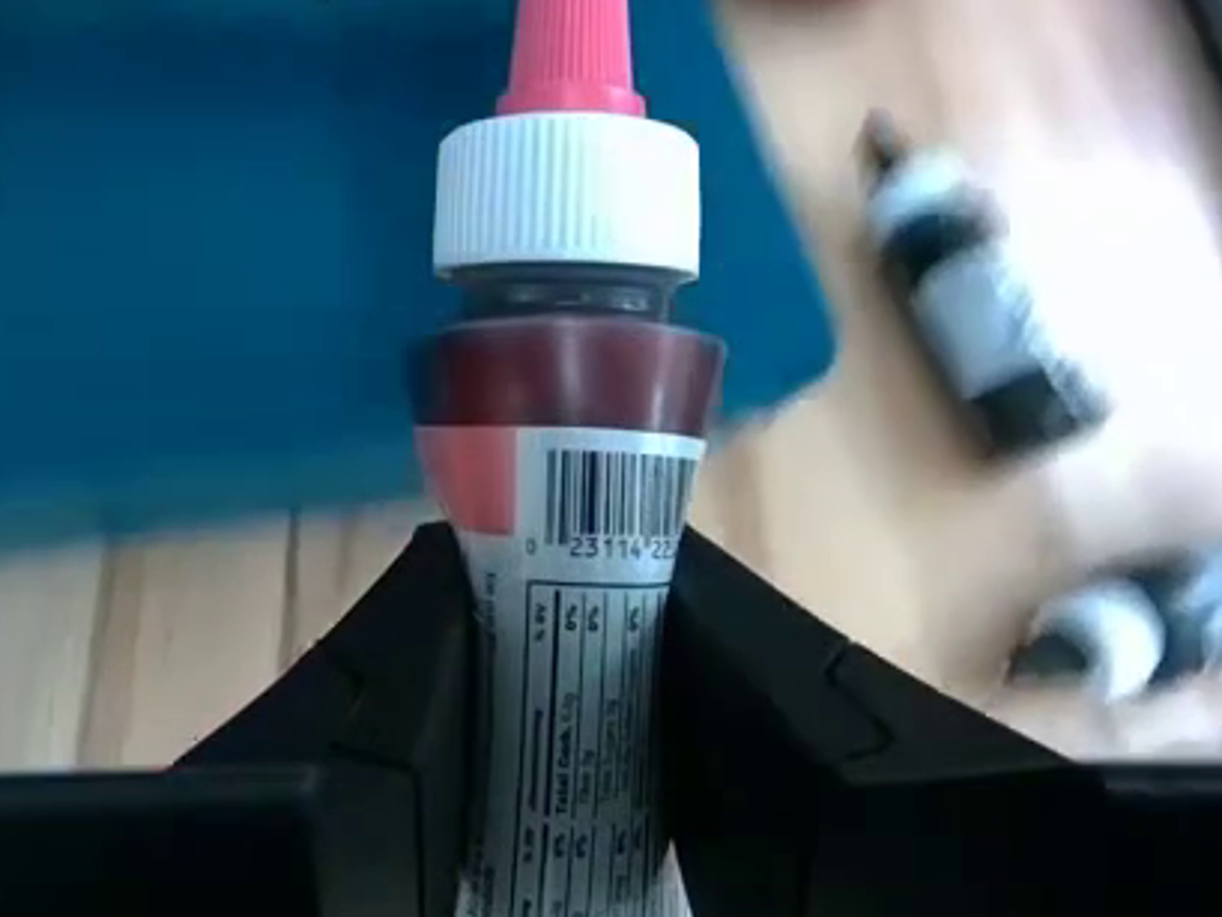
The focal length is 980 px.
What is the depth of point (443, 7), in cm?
30.2
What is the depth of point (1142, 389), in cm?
32.5
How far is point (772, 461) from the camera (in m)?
0.282
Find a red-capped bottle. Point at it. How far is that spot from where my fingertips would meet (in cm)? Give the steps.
Where the fingertips would meet: at (575, 579), depth: about 10.9 cm
Red-capped bottle: at (557, 330), depth: about 8.4 cm
Ahead = object depth - fingertip depth = 8.4 - 10.9 = -2.5 cm
Right of the fingertips: about -0.4 cm
Down from the fingertips: about -2.6 cm
Distance = sqrt(ahead^2 + right^2 + down^2) = sqrt((-2.5)^2 + (-0.4)^2 + (-2.6)^2) = 3.6 cm
